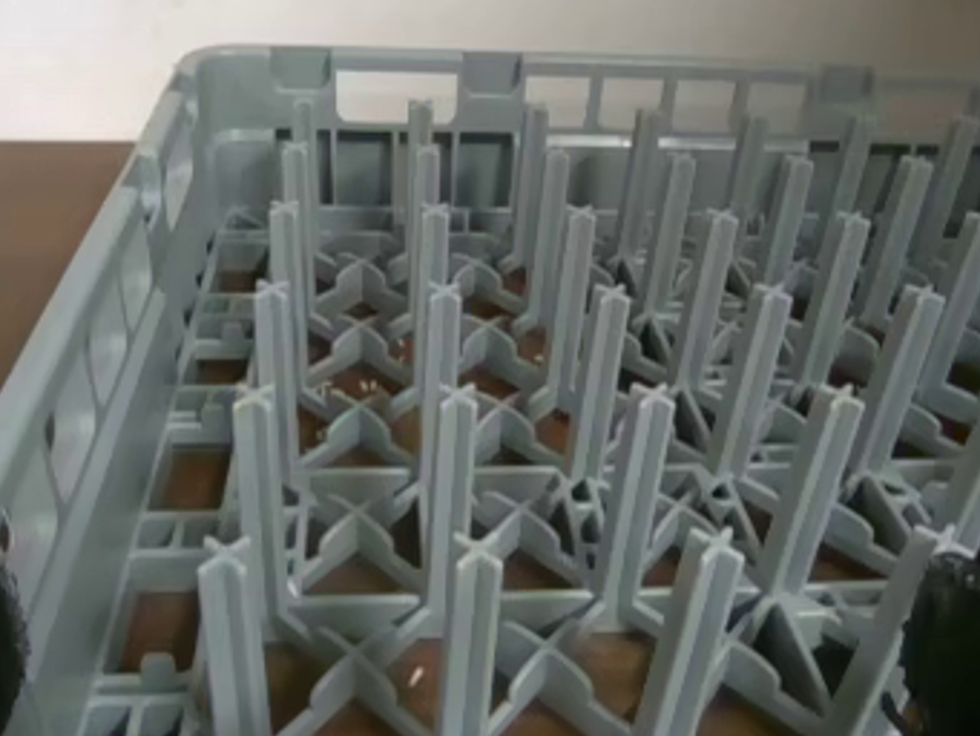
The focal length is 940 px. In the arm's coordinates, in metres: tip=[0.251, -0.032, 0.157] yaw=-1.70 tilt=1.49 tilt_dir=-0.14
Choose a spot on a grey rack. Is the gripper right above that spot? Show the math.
Grey rack: pixel (602, 343)
Going straight down, the gripper lands: below the image
Error right in the image ≈ 0.049 m
Error up in the image ≈ 0.184 m
Image right, in the arm's axes = (cos(yaw), sin(yaw)) = (cos(-1.70), sin(-1.70)) = (-0.129, -0.992)
Image up, in the arm's axes = (-sin(yaw), cos(yaw)) = (0.992, -0.129)
Move = error right × image right + error up × image up = 0.049 × (-0.129, -0.992) + 0.184 × (0.992, -0.129) = (0.176, -0.072) m
Goal = tip + move = (0.251, -0.032) + (0.176, -0.072) = (0.427, -0.104) m
Length of the move = √(0.176² + (-0.072)²) = 0.190 m
Lined up (within 0.02 m)? 0.190 ≥ 0.02, so no
